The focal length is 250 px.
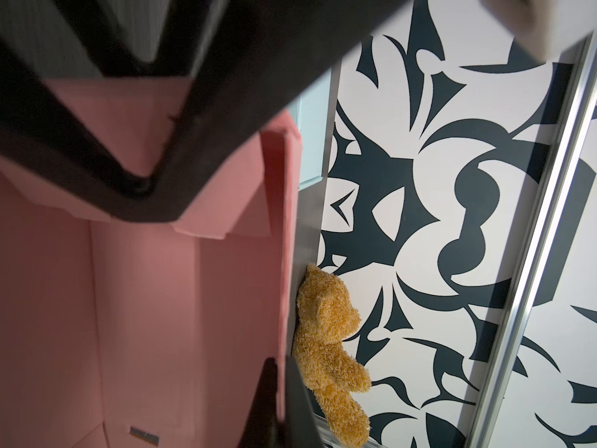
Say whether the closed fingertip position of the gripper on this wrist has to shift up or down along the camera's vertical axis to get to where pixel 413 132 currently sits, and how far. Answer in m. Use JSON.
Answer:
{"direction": "up", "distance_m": 0.235}

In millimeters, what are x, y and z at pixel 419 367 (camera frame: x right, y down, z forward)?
(293, 330, 634)

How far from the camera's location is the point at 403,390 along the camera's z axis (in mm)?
656

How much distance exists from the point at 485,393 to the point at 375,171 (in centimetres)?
50.9

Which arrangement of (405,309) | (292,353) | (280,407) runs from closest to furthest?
(280,407) < (292,353) < (405,309)

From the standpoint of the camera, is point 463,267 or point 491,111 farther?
point 463,267

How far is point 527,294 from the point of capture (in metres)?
0.515

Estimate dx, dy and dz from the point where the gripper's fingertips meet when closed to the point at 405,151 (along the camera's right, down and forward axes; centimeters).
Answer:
(23.9, -19.9, 47.6)

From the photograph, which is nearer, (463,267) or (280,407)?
(280,407)

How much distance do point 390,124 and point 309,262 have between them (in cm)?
33.5

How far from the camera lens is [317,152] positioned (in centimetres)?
31.8

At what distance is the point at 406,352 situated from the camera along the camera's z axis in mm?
639

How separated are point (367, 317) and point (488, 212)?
34.4 cm

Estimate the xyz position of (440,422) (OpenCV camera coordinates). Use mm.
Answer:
(346, 456, 639)

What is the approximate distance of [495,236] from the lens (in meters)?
0.546

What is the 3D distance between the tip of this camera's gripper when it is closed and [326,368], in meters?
0.411

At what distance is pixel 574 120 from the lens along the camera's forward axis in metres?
0.458

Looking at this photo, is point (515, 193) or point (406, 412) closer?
point (515, 193)

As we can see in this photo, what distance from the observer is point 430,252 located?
58.8cm

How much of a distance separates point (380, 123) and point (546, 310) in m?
0.484

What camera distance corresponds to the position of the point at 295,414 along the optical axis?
0.065m

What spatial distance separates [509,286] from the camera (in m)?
0.552

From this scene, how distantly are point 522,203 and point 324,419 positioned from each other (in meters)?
0.634

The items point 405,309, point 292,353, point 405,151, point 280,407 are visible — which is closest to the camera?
point 280,407

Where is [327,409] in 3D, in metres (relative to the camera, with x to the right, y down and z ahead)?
(0.054, 0.333, 0.482)

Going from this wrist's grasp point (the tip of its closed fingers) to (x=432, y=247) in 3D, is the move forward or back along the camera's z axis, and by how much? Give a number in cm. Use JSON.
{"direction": "forward", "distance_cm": 49.1}

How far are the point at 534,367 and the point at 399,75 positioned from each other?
63.5cm
